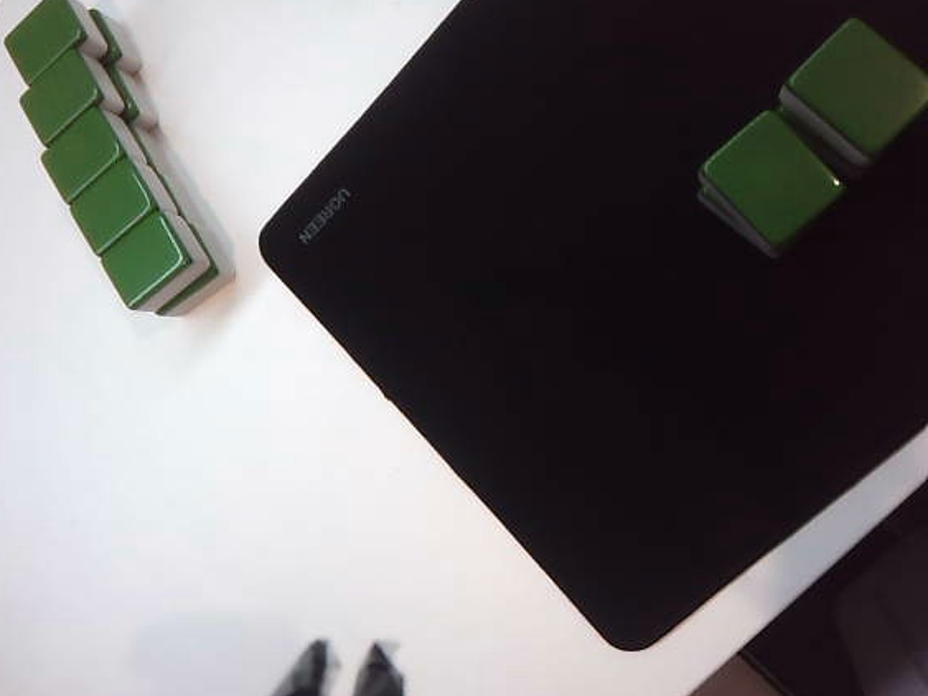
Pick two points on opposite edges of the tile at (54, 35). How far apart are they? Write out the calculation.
Physical size ≈ 4.7 cm
Opposite edges: (13, 58), (90, 16)
Size in the image = √((90 − 13)² + (58 − 16)²) = 88 px
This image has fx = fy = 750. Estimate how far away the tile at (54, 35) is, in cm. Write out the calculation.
Distance from the camera = focal length × physical size / size in the image = 750 × 4.7 / 88 = 40.1 cm
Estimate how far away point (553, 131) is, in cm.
35.6
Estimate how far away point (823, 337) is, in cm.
32.3
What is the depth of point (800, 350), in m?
0.326
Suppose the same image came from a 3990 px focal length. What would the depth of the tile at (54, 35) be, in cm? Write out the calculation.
Distance from the camera = focal length × physical size / size in the image = 3990 × 4.7 / 88 = 213.1 cm
